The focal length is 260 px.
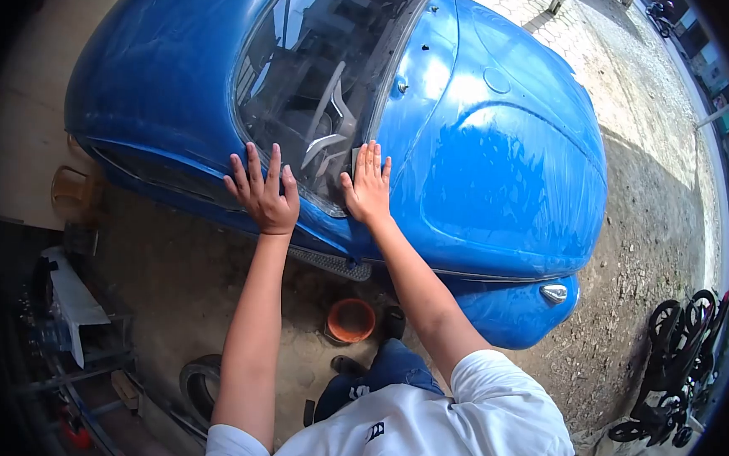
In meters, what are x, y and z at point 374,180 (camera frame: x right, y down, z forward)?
(0.022, -0.103, 0.558)

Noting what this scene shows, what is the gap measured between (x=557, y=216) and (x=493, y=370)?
23.07 inches

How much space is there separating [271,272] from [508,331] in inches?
31.08

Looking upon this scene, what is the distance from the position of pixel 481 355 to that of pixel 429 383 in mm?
329

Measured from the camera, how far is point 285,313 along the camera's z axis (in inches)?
58.34

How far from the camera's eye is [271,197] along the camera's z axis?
38.5 cm

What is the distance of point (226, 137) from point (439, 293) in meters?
0.431

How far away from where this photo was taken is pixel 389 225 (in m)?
0.525

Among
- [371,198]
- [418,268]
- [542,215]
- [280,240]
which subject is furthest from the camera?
[542,215]

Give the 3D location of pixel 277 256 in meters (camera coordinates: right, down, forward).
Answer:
(-0.144, 0.048, 0.408)

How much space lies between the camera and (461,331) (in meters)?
0.348

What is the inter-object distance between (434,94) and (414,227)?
0.344 meters

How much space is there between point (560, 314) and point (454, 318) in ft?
2.547

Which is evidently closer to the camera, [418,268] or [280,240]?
[280,240]

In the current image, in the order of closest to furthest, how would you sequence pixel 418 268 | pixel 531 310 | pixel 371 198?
pixel 418 268 → pixel 371 198 → pixel 531 310

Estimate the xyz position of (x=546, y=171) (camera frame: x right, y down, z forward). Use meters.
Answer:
(0.525, -0.165, 0.594)

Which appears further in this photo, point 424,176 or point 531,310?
point 531,310

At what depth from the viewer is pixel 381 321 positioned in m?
1.403

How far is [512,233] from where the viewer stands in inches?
23.98

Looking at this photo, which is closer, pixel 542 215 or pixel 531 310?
pixel 542 215

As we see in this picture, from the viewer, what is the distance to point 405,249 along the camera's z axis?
49.2 cm

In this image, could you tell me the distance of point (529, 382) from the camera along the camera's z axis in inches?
8.51

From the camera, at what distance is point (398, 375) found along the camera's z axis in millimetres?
604
